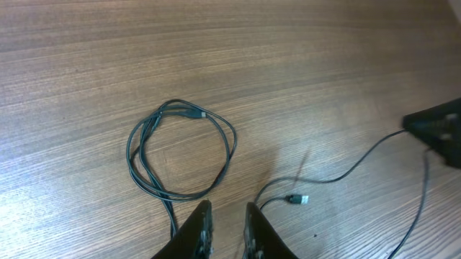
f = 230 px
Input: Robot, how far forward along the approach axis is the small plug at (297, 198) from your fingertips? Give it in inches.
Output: 8.4 inches
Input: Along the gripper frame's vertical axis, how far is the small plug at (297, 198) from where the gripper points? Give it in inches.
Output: down 7.5 inches
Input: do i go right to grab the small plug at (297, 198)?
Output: yes
